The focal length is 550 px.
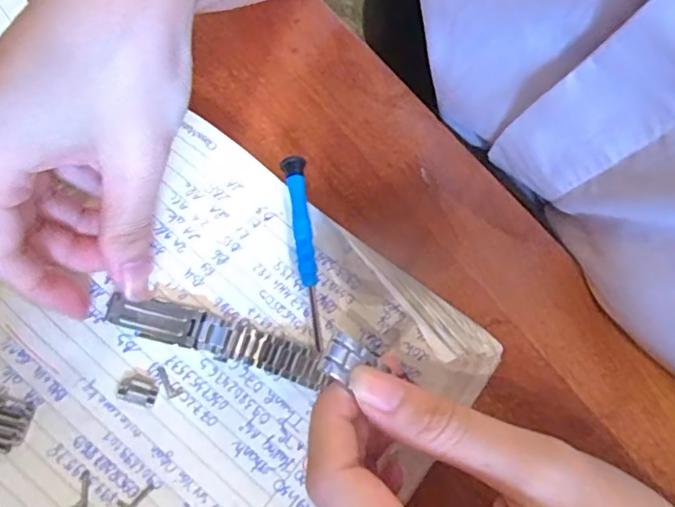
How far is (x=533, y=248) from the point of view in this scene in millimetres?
240

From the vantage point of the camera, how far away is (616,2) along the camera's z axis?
0.173 meters

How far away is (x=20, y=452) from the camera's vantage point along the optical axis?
0.186 metres

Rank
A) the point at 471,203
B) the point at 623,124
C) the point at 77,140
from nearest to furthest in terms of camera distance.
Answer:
the point at 77,140 < the point at 623,124 < the point at 471,203

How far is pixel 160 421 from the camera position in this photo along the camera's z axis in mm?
199

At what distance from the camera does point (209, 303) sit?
215mm

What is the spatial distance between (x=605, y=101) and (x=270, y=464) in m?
0.170

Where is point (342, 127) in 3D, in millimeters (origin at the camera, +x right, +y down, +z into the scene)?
(2, -59, 257)

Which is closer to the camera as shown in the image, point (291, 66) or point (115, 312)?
point (115, 312)

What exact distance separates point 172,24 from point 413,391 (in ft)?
0.428

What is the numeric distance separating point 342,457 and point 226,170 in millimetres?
134

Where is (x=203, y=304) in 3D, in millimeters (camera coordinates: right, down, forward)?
(-53, 20, 214)

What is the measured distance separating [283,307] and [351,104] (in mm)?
106

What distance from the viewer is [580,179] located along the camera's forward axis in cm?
20.0

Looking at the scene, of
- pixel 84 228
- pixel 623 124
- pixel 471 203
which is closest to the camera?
pixel 623 124

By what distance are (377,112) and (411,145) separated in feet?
0.076

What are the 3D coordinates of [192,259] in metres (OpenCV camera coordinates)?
(-0.059, 0.003, 0.219)

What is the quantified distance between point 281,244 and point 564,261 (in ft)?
0.391

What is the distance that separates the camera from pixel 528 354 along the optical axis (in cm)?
22.3

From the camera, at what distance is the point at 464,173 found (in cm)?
25.0

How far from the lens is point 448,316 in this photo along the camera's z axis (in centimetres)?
21.5

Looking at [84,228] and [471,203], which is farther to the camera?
[471,203]

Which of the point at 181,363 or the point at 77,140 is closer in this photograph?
the point at 77,140
